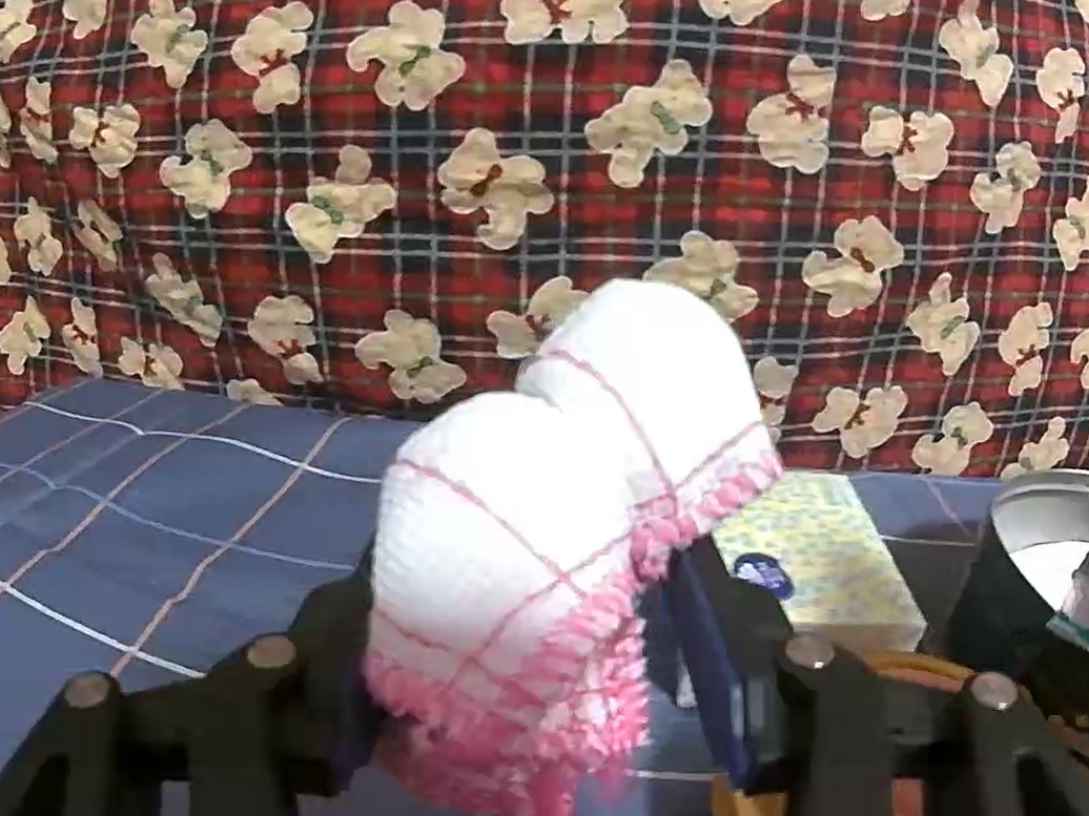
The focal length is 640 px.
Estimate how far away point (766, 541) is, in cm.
24.8
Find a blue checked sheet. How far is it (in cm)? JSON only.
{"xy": [105, 527], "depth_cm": 28.1}
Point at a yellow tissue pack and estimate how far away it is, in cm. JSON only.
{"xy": [835, 579], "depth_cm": 22.2}
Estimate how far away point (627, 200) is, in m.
0.386
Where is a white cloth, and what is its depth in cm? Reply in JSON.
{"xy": [526, 518], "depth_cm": 8.9}
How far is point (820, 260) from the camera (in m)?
0.395
